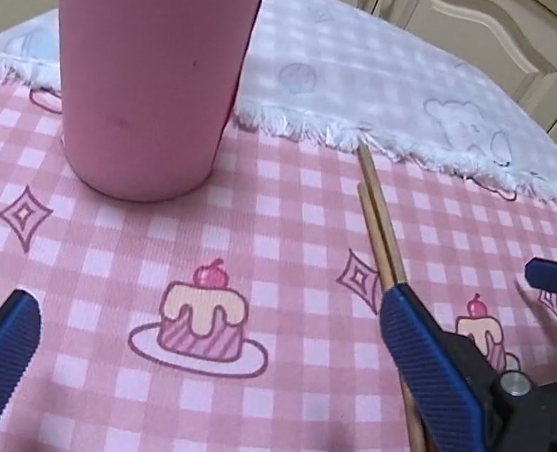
**Question:** which of the point at (45, 328) and the point at (511, 95) does the camera see from farther away
**Answer:** the point at (511, 95)

**Question:** Please report the distance between the lens and the point at (347, 272). (in millimetres) A rough figure will do. Write numbers in words.
**Answer:** two hundred ten millimetres

**Question:** What's the range from the camera to the point at (302, 416)? (in millimetres) A rough figure will do. Write numbers in words.
**Answer:** one hundred sixty-four millimetres

**Question:** From the camera, how far is the point at (460, 149)? (in millimetres) A rough figure will do. Write numbers in words.
**Answer:** two hundred ninety-three millimetres

